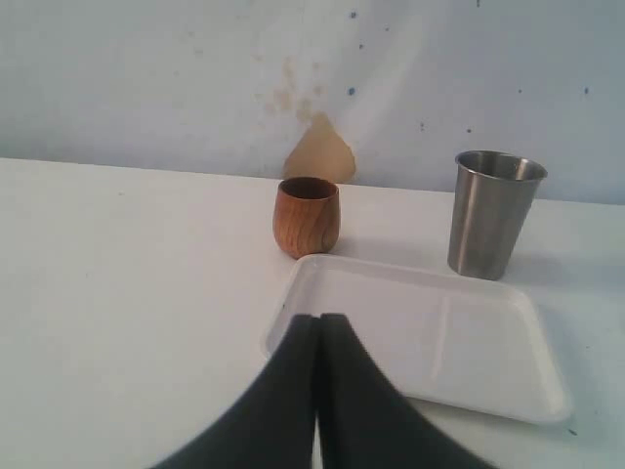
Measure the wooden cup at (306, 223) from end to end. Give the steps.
Physical size ≈ 8.6 cm
Endpoints: (306, 177), (306, 254)
Size in the image = 254 − 177 = 77 px
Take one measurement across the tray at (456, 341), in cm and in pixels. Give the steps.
Physical size ≈ 22.6 cm
Endpoints: (280, 303), (555, 361)
Size in the image = √((555 − 280)² + (361 − 303)²) = 281 px
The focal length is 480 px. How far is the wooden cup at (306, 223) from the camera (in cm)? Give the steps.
Depth = focal length × physical size / size in the image = 480 × 8.6 / 77 = 53.6 cm
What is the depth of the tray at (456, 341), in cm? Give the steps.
Depth = focal length × physical size / size in the image = 480 × 22.6 / 281 = 38.6 cm
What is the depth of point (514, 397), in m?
0.357
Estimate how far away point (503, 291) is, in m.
0.473
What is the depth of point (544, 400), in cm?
35.5
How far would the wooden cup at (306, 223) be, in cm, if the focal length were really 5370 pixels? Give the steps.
Depth = focal length × physical size / size in the image = 5370 × 8.6 / 77 = 599.8 cm
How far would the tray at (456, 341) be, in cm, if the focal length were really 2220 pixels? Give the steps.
Depth = focal length × physical size / size in the image = 2220 × 22.6 / 281 = 178.5 cm
